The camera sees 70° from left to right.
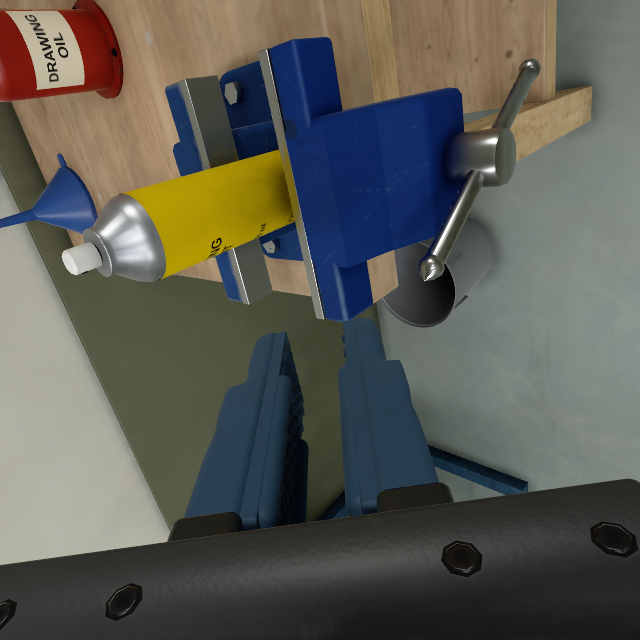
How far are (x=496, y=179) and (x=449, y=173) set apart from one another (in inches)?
0.99

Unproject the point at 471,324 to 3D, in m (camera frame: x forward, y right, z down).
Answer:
(1.409, 0.466, 0.014)

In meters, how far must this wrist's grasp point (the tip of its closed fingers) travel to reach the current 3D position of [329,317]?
0.116

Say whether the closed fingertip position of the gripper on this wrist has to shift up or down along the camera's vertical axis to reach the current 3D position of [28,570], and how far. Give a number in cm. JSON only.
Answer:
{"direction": "down", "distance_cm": 2.2}

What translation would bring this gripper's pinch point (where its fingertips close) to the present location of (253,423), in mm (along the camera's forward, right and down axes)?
(-48, -16, 10)

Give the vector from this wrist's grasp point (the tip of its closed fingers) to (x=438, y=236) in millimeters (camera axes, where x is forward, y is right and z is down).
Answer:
(72, 57, -55)

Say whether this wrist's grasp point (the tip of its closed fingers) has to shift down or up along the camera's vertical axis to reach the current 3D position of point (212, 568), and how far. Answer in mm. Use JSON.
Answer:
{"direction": "down", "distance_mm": 19}

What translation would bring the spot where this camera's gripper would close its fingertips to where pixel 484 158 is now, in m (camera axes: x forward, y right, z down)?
(0.080, 0.083, -0.096)

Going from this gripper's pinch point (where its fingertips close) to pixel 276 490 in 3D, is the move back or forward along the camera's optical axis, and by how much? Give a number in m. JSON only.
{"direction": "back", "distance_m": 0.065}

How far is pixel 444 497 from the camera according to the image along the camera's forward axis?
7.4 centimetres

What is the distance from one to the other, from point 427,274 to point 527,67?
15.2cm

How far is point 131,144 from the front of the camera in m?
0.571

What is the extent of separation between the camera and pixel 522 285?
49.03 inches

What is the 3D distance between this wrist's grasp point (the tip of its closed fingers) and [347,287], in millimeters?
108

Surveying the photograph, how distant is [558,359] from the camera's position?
127.0 cm

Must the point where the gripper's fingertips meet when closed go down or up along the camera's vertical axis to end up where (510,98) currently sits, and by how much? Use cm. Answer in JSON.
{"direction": "up", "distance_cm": 13.9}

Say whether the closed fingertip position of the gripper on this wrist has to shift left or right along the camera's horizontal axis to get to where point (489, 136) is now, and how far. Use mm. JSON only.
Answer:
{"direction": "right", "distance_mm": 85}

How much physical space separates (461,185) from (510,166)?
3.0 cm

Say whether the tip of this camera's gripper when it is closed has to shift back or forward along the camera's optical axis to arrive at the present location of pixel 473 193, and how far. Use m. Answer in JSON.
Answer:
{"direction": "forward", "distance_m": 0.081}

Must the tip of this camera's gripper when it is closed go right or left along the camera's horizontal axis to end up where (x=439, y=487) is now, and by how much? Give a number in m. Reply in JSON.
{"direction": "right", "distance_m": 0.019}
